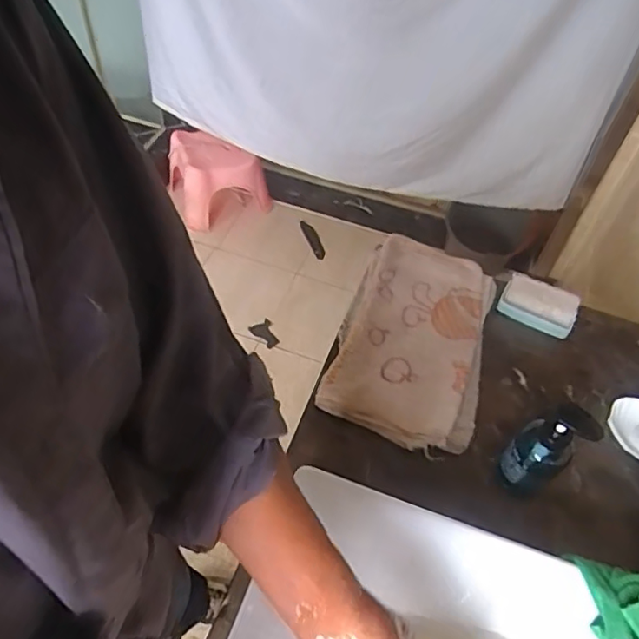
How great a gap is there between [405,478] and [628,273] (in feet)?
4.569

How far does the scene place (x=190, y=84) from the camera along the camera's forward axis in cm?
206.4

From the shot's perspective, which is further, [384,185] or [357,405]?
[384,185]

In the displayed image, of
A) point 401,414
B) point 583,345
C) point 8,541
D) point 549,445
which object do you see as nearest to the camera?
point 8,541

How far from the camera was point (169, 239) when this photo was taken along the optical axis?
1.094 feet

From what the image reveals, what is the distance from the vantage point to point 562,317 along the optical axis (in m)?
0.947

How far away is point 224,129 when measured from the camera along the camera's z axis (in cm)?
216.7

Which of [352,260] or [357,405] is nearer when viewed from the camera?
[357,405]

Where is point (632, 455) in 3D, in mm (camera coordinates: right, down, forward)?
(459, 199, 816)

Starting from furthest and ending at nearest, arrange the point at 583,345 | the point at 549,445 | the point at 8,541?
the point at 583,345 > the point at 549,445 > the point at 8,541

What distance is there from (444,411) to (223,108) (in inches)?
65.81

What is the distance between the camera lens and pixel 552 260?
204.8 cm

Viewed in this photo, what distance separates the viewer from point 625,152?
1932 mm

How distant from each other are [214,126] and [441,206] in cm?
109.5

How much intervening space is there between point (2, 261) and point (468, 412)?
0.736 meters

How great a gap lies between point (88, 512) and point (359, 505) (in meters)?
0.402

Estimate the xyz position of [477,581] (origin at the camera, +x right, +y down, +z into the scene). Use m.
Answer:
(0.163, 0.270, 0.574)

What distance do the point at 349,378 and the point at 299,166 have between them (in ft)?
4.967

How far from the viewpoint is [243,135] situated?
2.145m

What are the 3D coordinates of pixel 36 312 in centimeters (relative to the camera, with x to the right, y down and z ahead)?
(-10.7, -0.3, 20.9)

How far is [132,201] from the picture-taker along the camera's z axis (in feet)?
1.047

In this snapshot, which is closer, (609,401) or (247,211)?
(609,401)

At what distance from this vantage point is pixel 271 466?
0.407m
